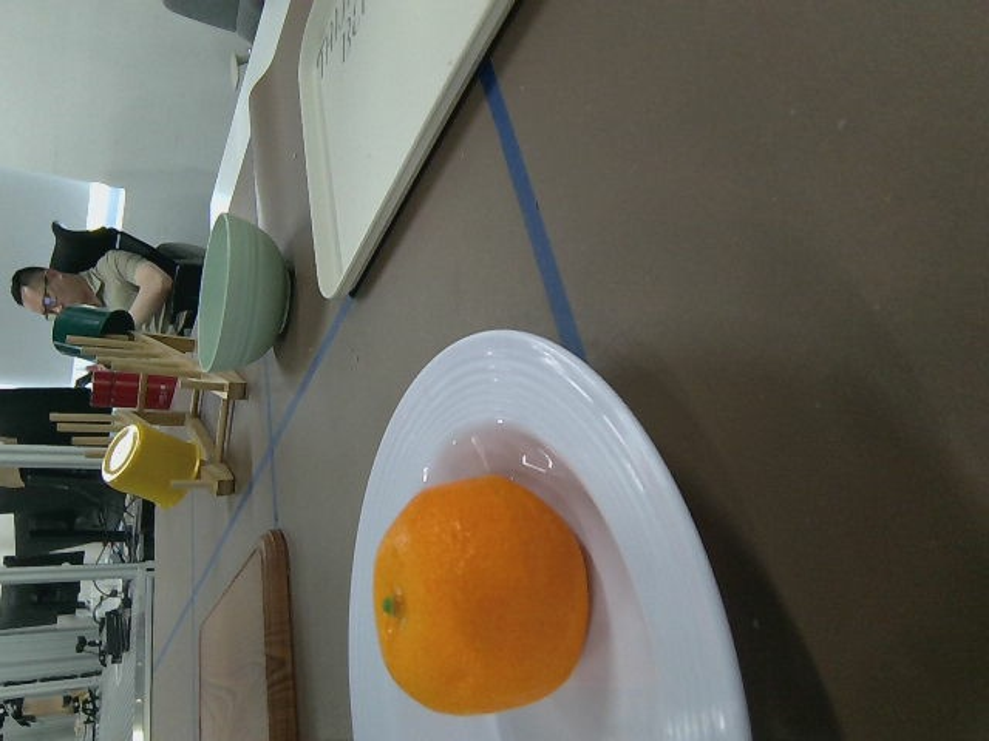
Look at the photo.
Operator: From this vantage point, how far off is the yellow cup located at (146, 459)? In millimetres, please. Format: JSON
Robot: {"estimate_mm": 723}
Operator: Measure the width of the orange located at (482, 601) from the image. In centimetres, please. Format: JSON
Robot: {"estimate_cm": 6.6}
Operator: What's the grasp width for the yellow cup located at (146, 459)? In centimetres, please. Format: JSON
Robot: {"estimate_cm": 8.6}
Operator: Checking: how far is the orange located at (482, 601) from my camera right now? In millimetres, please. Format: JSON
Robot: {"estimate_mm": 201}
